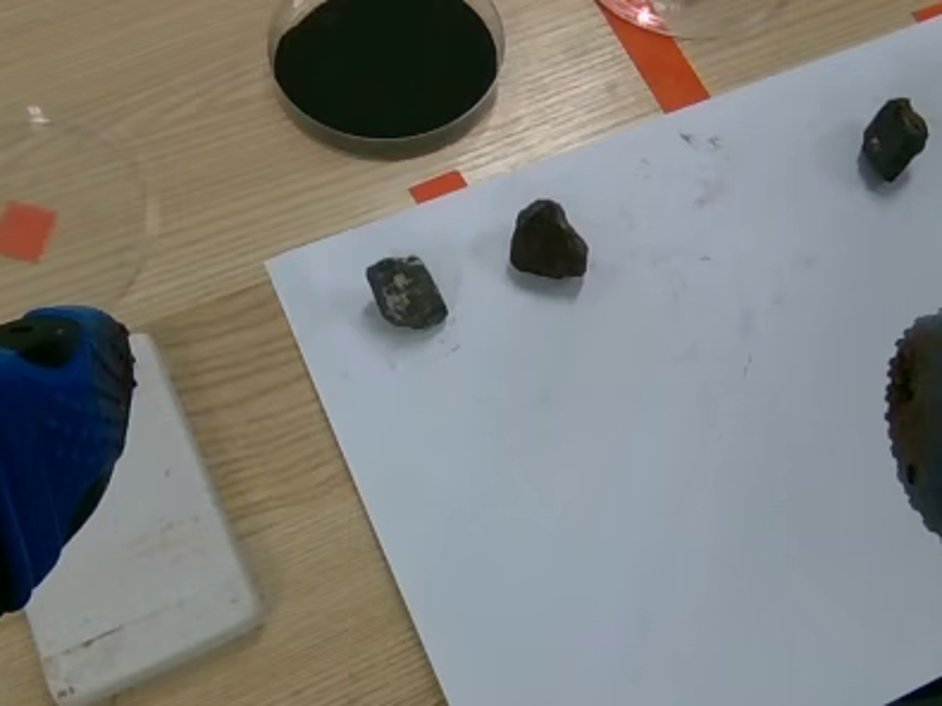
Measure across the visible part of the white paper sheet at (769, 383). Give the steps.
Physical span: about 21.2 cm
Opposite edges: (660, 120), (900, 696)
Span in the image = sqrt((900 - 660)^2 + (696 - 120)^2) = 624 px
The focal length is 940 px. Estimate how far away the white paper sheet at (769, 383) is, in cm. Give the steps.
Distance = focal length * physical span / span in the image = 940 * 21.2 / 624 = 31.9 cm
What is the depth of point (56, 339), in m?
0.096
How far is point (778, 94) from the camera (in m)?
0.360
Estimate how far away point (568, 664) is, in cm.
28.0
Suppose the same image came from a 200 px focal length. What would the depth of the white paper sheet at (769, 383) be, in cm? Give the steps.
Distance = focal length * physical span / span in the image = 200 * 21.2 / 624 = 6.8 cm
